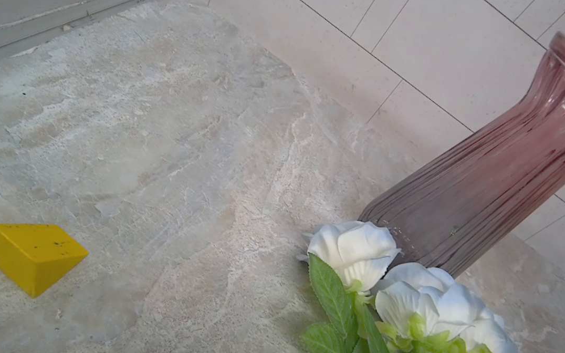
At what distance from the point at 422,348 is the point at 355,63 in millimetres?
387

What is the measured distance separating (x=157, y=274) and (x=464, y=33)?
1.587 ft

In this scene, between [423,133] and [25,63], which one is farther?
[423,133]

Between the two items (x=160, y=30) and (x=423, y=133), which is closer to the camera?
(x=160, y=30)

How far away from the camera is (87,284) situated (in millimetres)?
205

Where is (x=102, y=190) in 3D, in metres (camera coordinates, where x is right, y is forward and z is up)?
(-0.133, 0.251, -0.011)

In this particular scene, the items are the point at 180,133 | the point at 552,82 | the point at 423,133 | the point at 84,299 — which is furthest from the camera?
the point at 423,133

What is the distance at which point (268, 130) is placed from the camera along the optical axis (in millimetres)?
400

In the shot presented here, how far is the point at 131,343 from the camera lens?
0.196 meters

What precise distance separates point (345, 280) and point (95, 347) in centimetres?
17.5

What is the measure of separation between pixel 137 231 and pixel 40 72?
0.164m

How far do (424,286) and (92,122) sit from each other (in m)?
0.288

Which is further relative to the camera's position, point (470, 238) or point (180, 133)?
point (180, 133)

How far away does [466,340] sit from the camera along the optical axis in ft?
0.923

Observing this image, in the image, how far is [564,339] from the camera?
1.430 ft

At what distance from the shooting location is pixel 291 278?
28.7 centimetres

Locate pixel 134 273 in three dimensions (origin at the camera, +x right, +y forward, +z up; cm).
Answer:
(-9.9, 22.4, -6.1)

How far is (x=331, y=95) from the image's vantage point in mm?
564

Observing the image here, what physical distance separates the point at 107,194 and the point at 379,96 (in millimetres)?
423

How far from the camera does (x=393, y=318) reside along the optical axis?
276 millimetres

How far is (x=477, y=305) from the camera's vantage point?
0.942 ft

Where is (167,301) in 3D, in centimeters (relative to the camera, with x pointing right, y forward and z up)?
(-7.7, 22.3, -7.8)

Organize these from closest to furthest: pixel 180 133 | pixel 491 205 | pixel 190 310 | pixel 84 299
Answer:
1. pixel 84 299
2. pixel 190 310
3. pixel 491 205
4. pixel 180 133
